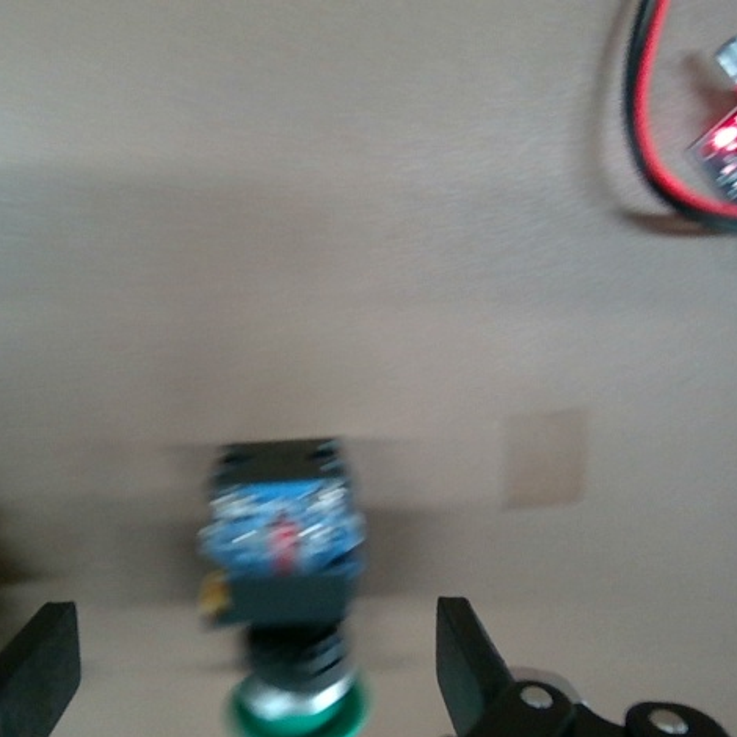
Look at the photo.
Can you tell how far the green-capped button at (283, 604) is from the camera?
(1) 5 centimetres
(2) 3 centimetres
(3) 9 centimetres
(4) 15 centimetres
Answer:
4
